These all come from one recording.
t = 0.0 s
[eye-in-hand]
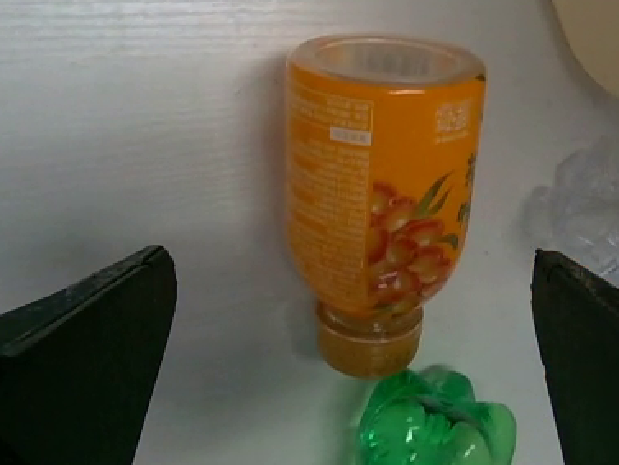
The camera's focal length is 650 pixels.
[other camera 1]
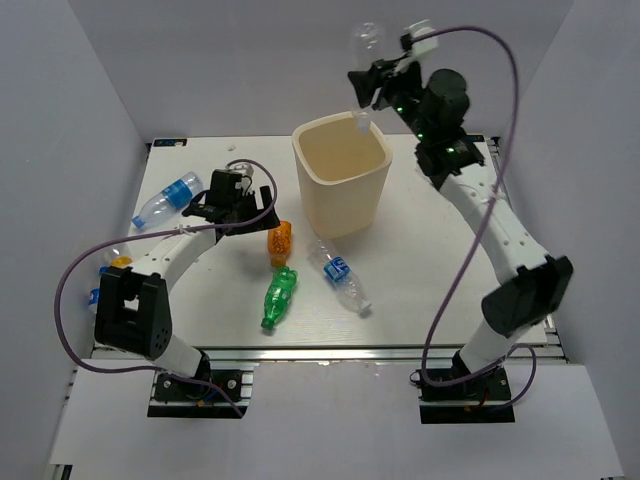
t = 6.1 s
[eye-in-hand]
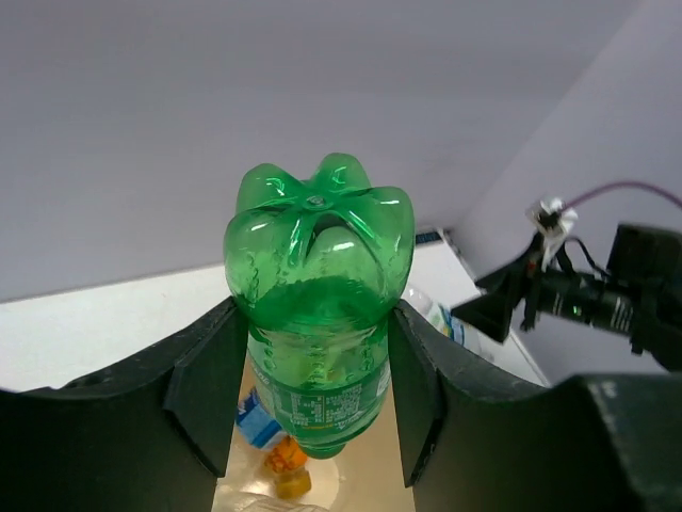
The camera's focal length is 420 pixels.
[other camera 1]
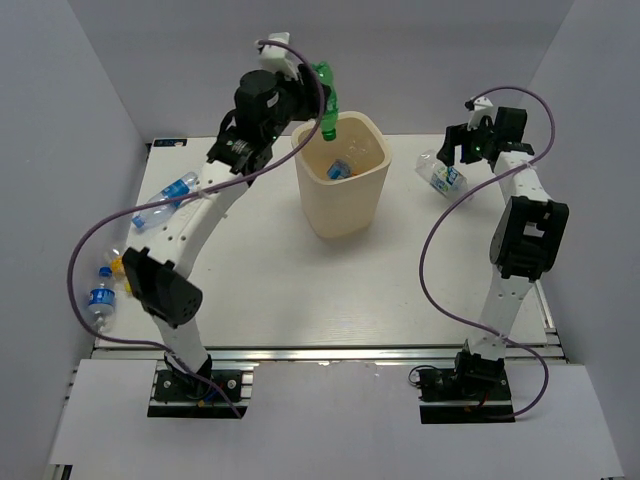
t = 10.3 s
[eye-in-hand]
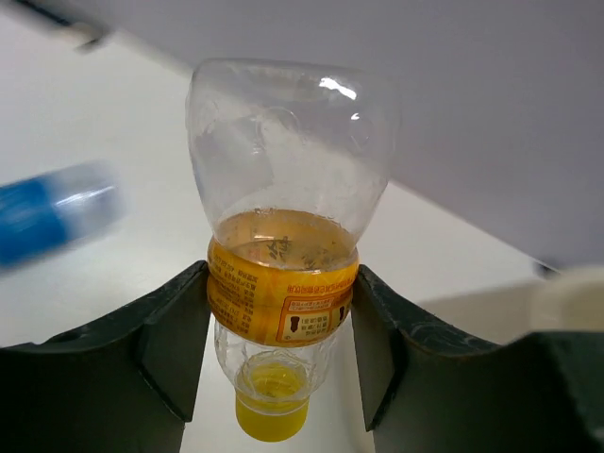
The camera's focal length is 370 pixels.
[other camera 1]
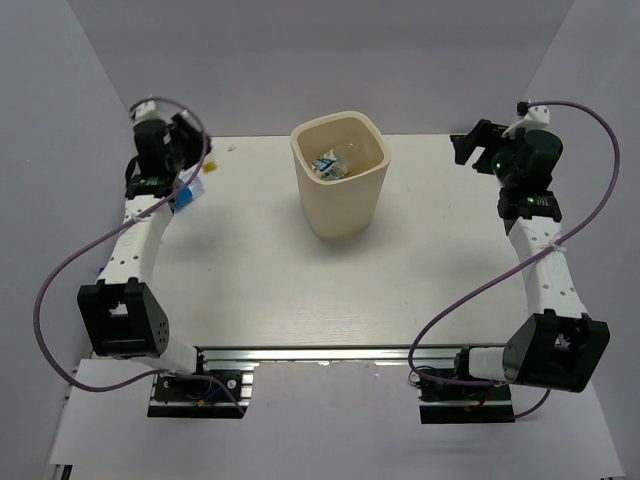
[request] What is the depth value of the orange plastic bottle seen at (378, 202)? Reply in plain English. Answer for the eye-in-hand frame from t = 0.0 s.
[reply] Depth: 0.189 m.
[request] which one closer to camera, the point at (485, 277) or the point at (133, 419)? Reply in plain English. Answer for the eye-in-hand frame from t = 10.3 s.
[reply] The point at (133, 419) is in front.
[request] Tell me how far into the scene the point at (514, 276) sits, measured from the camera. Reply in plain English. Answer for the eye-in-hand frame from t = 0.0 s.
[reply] Depth: 0.286 m.
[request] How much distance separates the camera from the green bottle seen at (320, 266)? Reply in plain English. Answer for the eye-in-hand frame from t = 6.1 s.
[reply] Estimated at 0.119 m.
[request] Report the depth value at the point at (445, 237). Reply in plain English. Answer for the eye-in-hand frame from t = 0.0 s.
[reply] Roughly 0.202 m.
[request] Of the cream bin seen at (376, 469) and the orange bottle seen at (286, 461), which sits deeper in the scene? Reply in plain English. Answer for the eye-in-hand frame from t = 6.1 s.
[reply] That would be the cream bin.
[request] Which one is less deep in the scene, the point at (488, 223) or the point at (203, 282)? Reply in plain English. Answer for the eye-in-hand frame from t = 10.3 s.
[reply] The point at (203, 282) is nearer.
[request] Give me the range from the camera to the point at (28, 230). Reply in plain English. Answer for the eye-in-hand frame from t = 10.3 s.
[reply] Close to 0.300 m.
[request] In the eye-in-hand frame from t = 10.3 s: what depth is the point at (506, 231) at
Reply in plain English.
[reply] That's 0.689 m.
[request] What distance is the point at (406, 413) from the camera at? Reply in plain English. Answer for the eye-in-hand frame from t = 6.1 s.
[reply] Depth: 0.109 m.
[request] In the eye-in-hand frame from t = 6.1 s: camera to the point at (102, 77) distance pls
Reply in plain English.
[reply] About 0.346 m.
